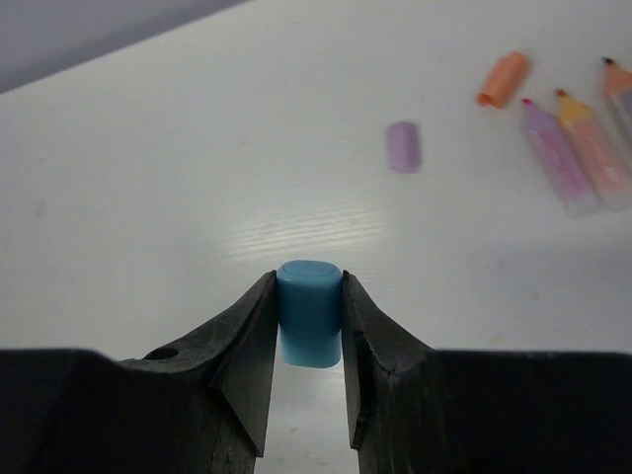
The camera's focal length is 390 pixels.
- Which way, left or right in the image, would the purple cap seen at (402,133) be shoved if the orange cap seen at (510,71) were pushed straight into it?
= left
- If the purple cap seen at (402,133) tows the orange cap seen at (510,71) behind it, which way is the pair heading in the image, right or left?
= left
